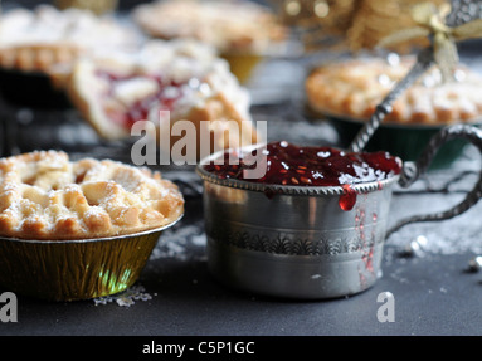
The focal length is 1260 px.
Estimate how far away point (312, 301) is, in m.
0.402
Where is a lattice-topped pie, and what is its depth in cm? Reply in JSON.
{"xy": [64, 199], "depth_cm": 39.4}
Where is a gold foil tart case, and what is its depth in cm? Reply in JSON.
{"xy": [68, 263], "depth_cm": 38.6}
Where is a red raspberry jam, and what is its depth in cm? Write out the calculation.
Pixel: (308, 166)
Edges: (203, 166), (399, 171)
Size in pixels = √((399 − 203)² + (171 − 166)²) = 196 px
True size ≈ 6.2 cm
Depth = focal length × true size ÷ size in pixels = 1260 × 6.2 ÷ 196 = 39.9 cm
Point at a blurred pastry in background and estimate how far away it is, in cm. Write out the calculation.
Pixel: (164, 89)
Edges: (71, 79), (247, 102)
Size in pixels = √((247 − 71)² + (102 − 79)²) = 177 px
True size ≈ 7.6 cm
Depth = focal length × true size ÷ size in pixels = 1260 × 7.6 ÷ 177 = 54.1 cm
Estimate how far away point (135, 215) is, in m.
0.385
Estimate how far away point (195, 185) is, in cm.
45.6
